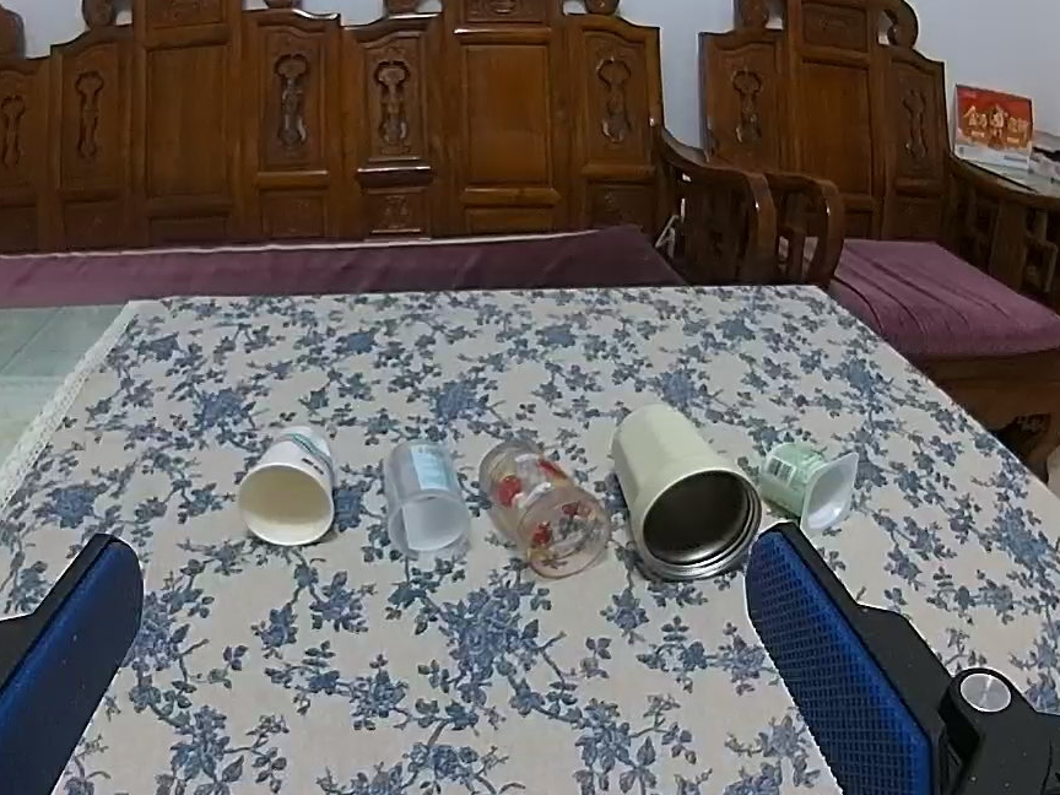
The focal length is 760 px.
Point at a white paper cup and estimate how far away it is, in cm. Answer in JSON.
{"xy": [288, 487], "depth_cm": 52.8}
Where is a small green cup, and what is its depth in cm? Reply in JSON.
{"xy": [810, 477], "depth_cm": 51.6}
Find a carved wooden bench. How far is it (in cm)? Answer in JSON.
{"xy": [265, 152], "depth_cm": 159.7}
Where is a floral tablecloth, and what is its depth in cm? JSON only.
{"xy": [448, 717], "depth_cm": 39.4}
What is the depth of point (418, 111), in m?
1.59
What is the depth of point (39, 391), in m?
0.76
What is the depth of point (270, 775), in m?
0.35
